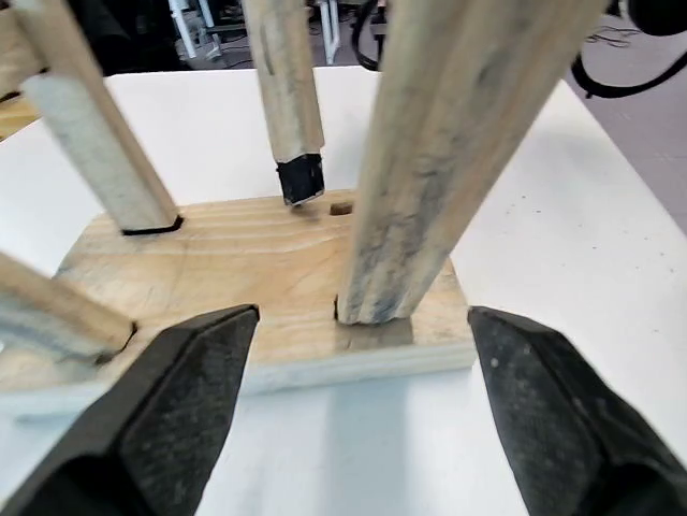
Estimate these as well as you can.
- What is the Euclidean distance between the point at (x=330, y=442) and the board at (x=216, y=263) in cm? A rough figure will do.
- roughly 12 cm
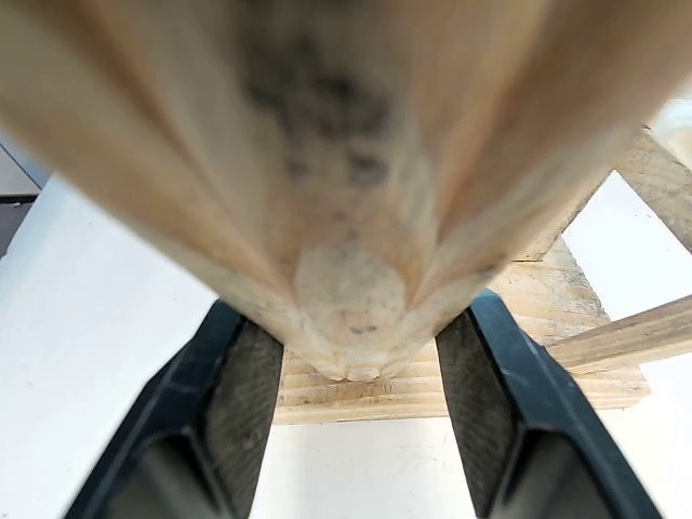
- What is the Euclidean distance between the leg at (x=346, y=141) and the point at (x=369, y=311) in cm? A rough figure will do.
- roughly 3 cm
